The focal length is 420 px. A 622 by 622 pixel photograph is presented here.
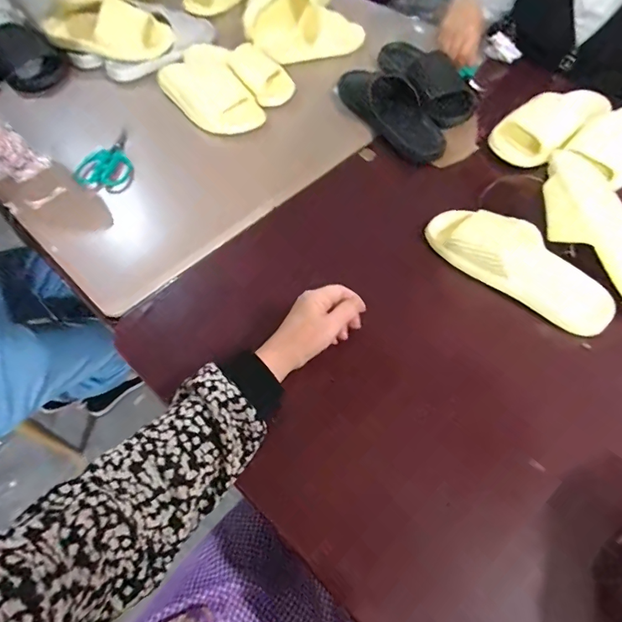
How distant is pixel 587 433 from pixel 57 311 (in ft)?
3.51

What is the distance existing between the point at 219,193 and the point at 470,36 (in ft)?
1.86

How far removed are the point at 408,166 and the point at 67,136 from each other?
616 mm

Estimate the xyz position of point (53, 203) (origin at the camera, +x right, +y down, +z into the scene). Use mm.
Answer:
(-409, -171, 665)

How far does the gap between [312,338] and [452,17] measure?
72.1cm

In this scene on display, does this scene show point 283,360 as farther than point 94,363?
No

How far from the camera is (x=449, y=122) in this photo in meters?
0.77

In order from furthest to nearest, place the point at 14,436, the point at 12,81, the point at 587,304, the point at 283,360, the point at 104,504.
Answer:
1. the point at 14,436
2. the point at 12,81
3. the point at 587,304
4. the point at 283,360
5. the point at 104,504

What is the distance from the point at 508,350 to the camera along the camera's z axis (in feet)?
1.90

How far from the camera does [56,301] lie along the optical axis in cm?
100.4

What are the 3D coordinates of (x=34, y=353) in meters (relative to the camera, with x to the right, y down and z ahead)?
(-0.541, 0.083, 0.817)

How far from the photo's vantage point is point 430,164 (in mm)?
717

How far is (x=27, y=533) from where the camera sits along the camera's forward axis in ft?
0.92

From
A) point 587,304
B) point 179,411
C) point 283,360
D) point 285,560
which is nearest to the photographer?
point 179,411

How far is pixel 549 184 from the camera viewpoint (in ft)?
1.87

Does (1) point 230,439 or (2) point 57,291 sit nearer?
(1) point 230,439

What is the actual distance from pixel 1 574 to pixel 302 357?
301 mm

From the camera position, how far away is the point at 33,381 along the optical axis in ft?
2.66

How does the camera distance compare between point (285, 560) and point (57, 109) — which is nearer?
point (285, 560)

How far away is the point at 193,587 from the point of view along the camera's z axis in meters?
0.54

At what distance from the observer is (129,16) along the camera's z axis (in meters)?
0.87

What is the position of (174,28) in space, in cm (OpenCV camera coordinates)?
(-28.0, -57.7, 85.3)

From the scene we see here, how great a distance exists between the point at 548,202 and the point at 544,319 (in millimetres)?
162
